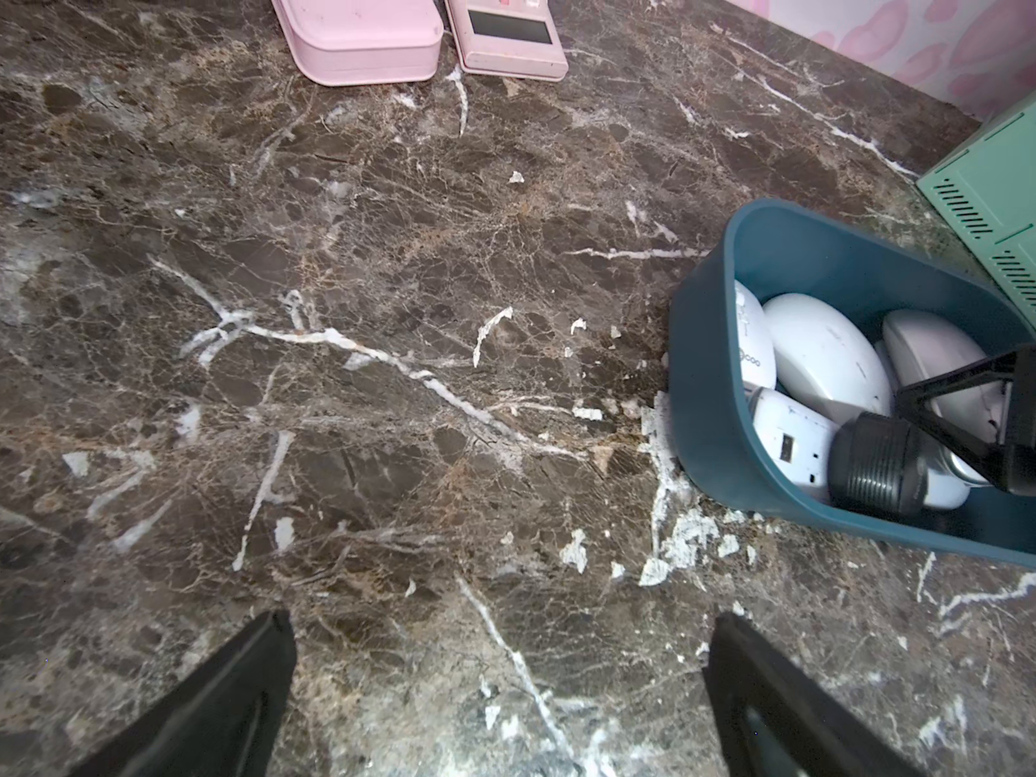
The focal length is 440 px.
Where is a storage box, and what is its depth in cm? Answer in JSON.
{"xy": [358, 41], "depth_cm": 24.4}
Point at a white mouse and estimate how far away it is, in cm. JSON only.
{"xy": [833, 376], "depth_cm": 25.8}
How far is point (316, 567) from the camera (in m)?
0.18
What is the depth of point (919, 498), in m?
0.22
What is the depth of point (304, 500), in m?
0.19
